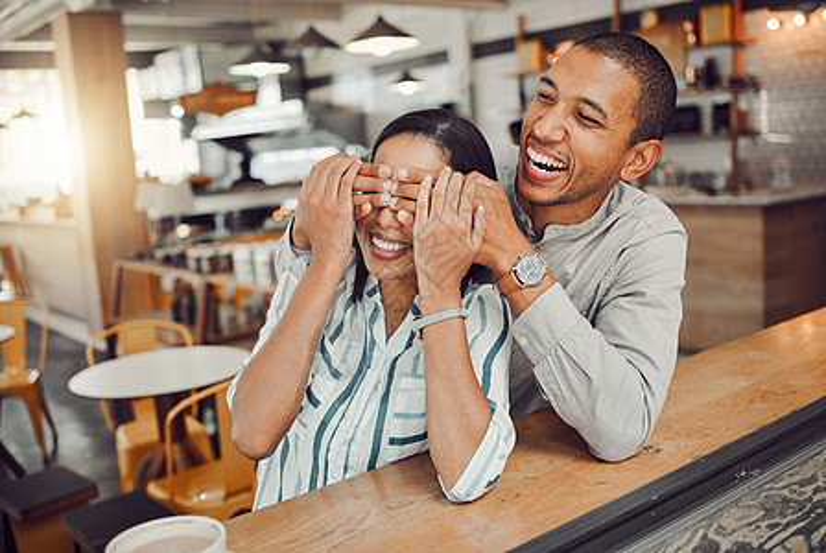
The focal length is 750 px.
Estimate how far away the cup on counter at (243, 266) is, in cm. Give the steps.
Edge pixels: (241, 244), (245, 284)
Actual size: about 25.3 cm
Size in pixels = sqrt((245 - 241)^2 + (284 - 244)^2) = 40 px
Depth = focal length * actual size / size in pixels = 750 * 25.3 / 40 = 474.4 cm
